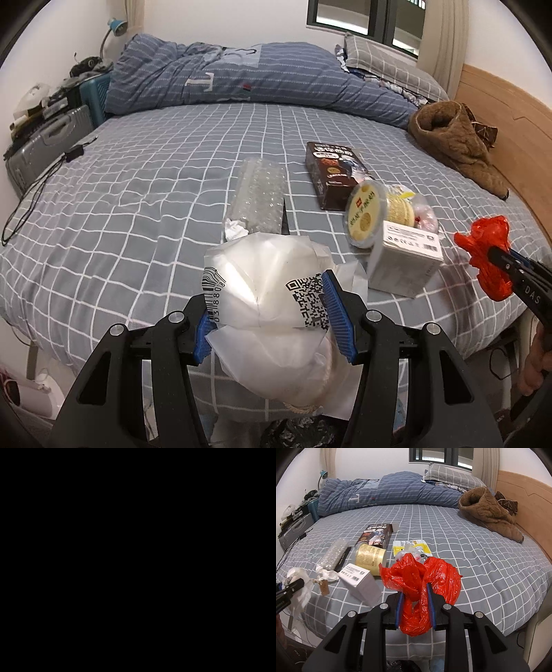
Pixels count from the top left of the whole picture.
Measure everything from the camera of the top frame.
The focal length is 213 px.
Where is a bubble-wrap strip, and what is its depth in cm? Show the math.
Pixel: (260, 193)
Opposite edges: (234, 196), (284, 196)
Size in pixels = 284 - 234 = 50 px
Real size ~ 6.7 cm
Distance from the camera = focal length * real size / size in pixels = 213 * 6.7 / 50 = 28.5 cm
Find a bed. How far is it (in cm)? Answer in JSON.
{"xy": [130, 192], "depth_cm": 30.5}
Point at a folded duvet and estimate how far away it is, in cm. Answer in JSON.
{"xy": [248, 79], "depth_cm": 69.9}
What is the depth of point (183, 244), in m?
0.235
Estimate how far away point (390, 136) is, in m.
0.686
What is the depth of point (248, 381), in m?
0.077
